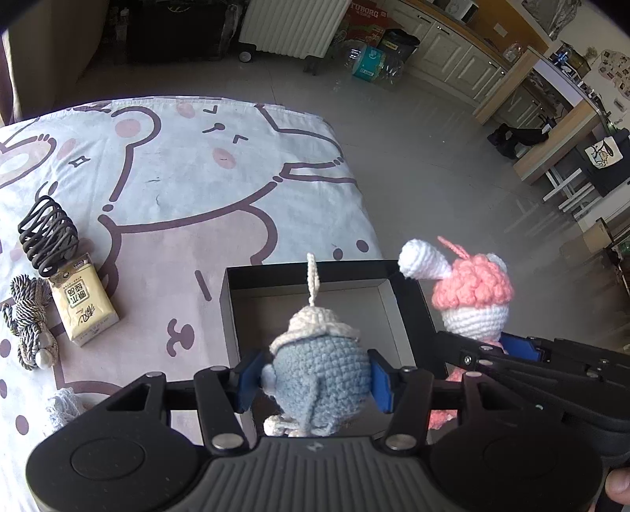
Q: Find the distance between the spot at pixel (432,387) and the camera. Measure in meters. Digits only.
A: 0.086
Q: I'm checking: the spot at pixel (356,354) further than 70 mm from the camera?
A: yes
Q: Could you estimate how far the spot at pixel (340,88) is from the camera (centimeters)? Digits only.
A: 97.8
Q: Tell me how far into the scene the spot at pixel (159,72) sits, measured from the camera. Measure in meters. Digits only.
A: 0.685
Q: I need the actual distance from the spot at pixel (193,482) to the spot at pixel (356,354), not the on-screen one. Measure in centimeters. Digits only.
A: 9.0
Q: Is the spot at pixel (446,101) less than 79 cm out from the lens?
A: no
